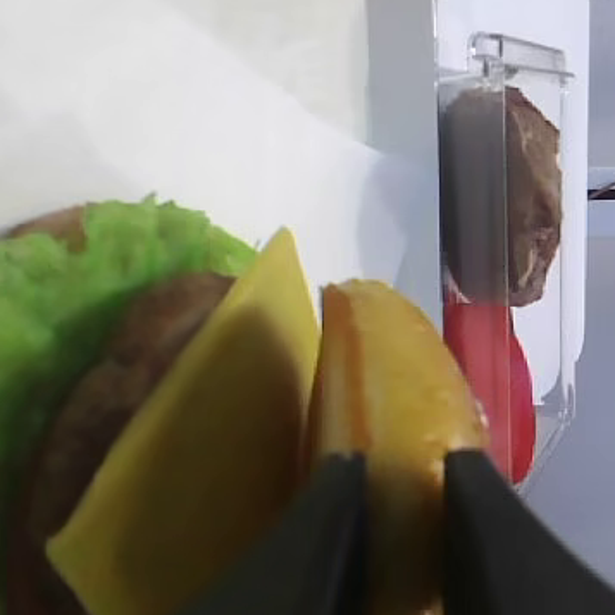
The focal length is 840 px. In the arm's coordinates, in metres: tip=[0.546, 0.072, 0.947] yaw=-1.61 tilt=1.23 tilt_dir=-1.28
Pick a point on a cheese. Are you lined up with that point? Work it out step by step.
Cheese: pixel (193, 476)
Spot straight below the gripper: (176, 521)
Gap right in the image ≈ 0.004 m
Gap up in the image ≈ 0.007 m
Image right, in the arm's axes = (cos(yaw), sin(yaw)) = (cos(-1.61), sin(-1.61)) = (-0.039, -0.999)
Image up, in the arm's axes = (-sin(yaw), cos(yaw)) = (0.999, -0.039)
Move = gap right × image right + gap up × image up = 0.004 × (-0.039, -0.999) + 0.007 × (0.999, -0.039) = (0.007, -0.004) m
New position = tip + move = (0.546, 0.072) + (0.007, -0.004) = (0.553, 0.068) m
Distance to move = √(0.007² + (-0.004)²) = 0.008 m
Lined up (within 0.02 m)? 0.008 < 0.02, so yes
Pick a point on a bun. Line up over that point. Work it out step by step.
Bun: pixel (393, 381)
Spot straight below the gripper: (176, 521)
Gap right in the image ≈ 0.006 m
Gap up in the image ≈ 0.023 m
Image right, in the arm's axes = (cos(yaw), sin(yaw)) = (cos(-1.61), sin(-1.61)) = (-0.039, -0.999)
Image up, in the arm's axes = (-sin(yaw), cos(yaw)) = (0.999, -0.039)
Move = gap right × image right + gap up × image up = 0.006 × (-0.039, -0.999) + 0.023 × (0.999, -0.039) = (0.023, -0.007) m
New position = tip + move = (0.546, 0.072) + (0.023, -0.007) = (0.569, 0.065) m
Distance to move = √(0.023² + (-0.007)²) = 0.024 m
Lined up to begin with (within 0.02 m)? 0.024 ≥ 0.02, so no
